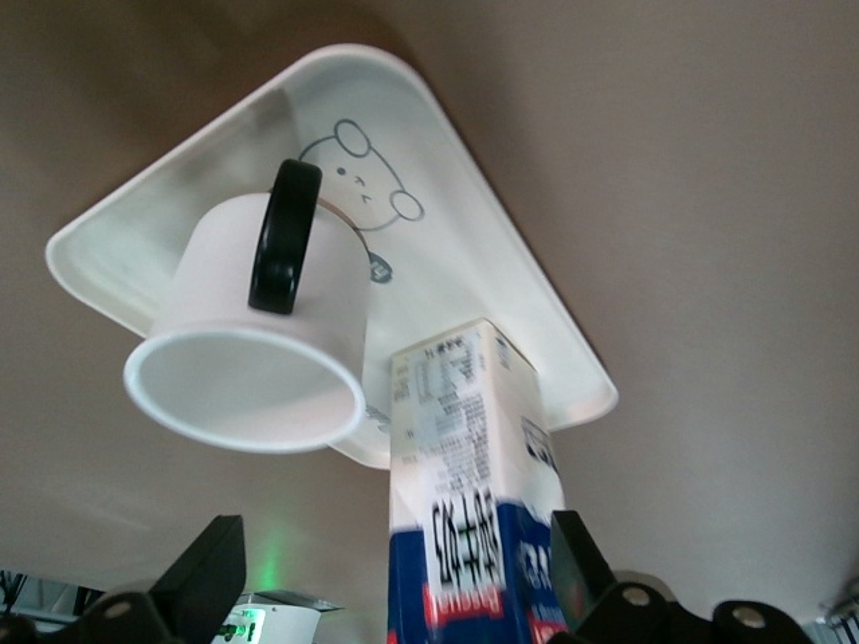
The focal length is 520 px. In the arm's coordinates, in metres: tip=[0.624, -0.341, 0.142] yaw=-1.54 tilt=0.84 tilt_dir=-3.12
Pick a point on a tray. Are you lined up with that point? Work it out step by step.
Tray: pixel (350, 110)
Spot straight below the gripper: (409, 220)
Error right in the image ≈ -0.020 m
Error up in the image ≈ 0.057 m
Image right, in the arm's axes = (cos(yaw), sin(yaw)) = (cos(-1.54), sin(-1.54)) = (0.031, -1.000)
Image up, in the arm's axes = (-sin(yaw), cos(yaw)) = (1.000, 0.031)
Move = error right · image right + error up · image up = -0.020 · (0.031, -1.000) + 0.057 · (1.000, 0.031) = (0.056, 0.022) m
Target = tip + move = (0.624, -0.341) + (0.056, 0.022) = (0.680, -0.319) m
Distance to move = √(0.056² + 0.022²) = 0.060 m
Lined up (within 0.02 m)? 0.060 ≥ 0.02, so no
